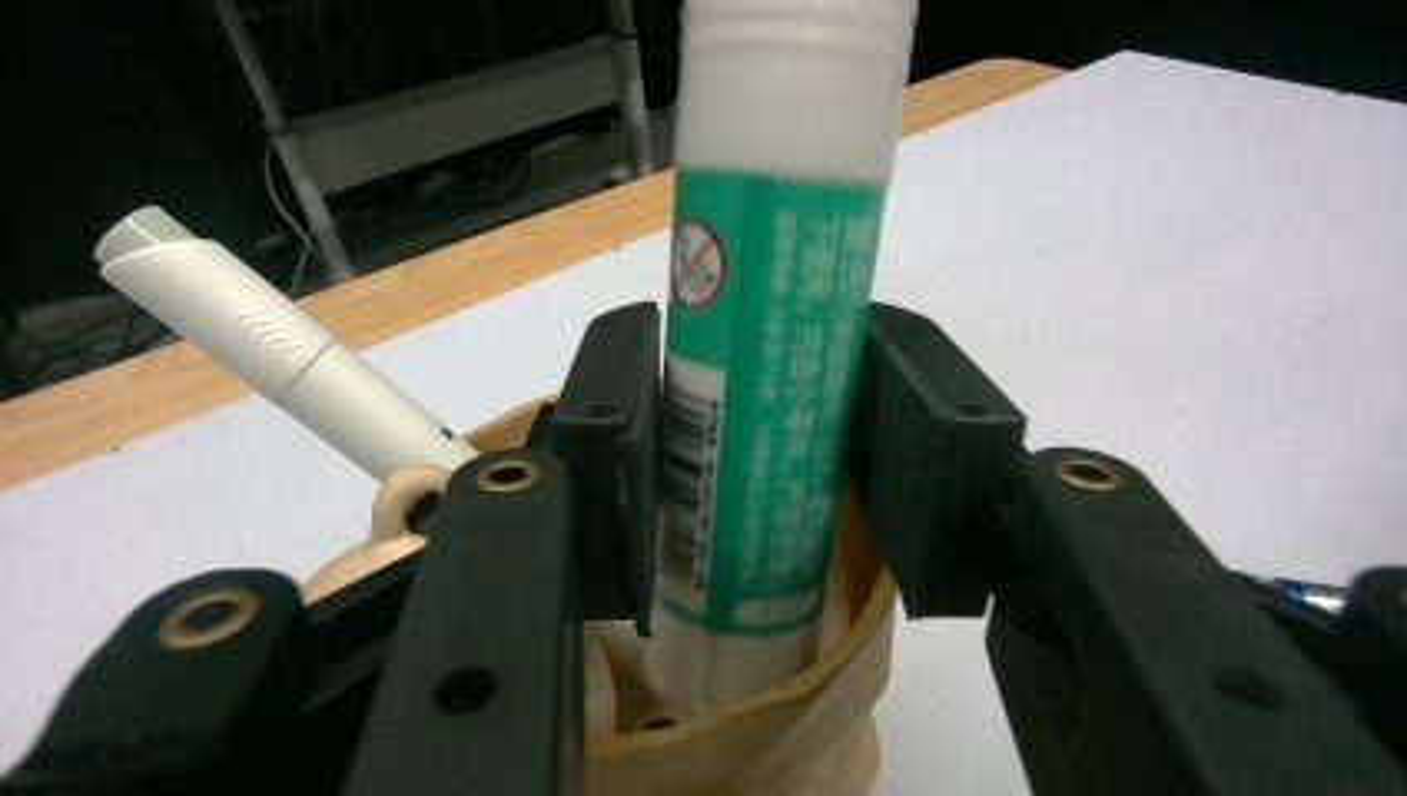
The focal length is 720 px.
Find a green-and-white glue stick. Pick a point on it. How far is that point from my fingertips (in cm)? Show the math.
Where the fingertips would meet: at (767, 411), depth ≈ 11.2 cm
Green-and-white glue stick: at (771, 383), depth ≈ 7.8 cm
Ahead = object depth − fingertip depth = 7.8 − 11.2 = -3.4 cm
Right of the fingertips ≈ -0.3 cm
Down from the fingertips ≈ -0.4 cm
Total distance = √(ahead² + right² + down²) = √((-3.4)² + (-0.3)² + (-0.4)²) = 3.4 cm
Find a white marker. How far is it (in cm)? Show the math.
Pixel: (263, 339)
Edges: (258, 389), (311, 317)
Apparent size = √((311 − 258)² + (389 − 317)²) = 89 px
Real size ≈ 1.2 cm
Depth = focal length × real size / apparent size = 720 × 1.2 / 89 = 9.7 cm
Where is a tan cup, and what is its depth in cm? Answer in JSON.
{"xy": [781, 731], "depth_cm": 8.3}
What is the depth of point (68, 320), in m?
1.486
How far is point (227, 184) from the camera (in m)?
1.387
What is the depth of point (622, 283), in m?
0.302
